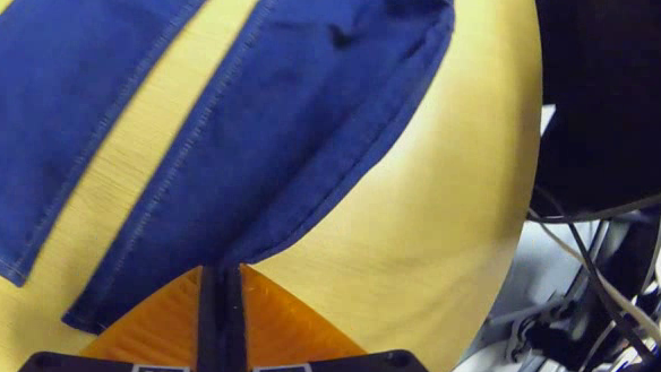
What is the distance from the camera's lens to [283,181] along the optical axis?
26.5 centimetres

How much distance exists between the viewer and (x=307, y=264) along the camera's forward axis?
0.901 ft

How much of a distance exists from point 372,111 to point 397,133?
1.19 inches

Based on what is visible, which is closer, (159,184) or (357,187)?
(159,184)

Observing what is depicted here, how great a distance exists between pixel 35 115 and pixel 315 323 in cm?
27.8

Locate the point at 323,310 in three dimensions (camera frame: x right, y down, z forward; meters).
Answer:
(0.000, 0.112, 0.274)

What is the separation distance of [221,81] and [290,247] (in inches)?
6.18

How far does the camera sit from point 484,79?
0.344 m

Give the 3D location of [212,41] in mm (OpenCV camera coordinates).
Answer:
(-95, -136, 266)

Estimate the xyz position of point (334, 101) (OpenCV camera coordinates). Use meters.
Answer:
(0.005, -0.076, 0.284)

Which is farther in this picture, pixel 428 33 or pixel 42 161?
pixel 428 33

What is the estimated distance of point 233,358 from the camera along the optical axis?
8.0cm

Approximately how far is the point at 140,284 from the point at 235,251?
0.076 meters

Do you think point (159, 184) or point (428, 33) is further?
point (428, 33)

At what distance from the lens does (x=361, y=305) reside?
0.283m

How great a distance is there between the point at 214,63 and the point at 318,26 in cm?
10.2

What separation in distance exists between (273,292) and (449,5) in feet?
1.188

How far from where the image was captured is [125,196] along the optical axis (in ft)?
0.776

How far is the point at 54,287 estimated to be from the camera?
0.213 metres

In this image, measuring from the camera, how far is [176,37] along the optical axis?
256mm

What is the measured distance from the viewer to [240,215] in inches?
9.99
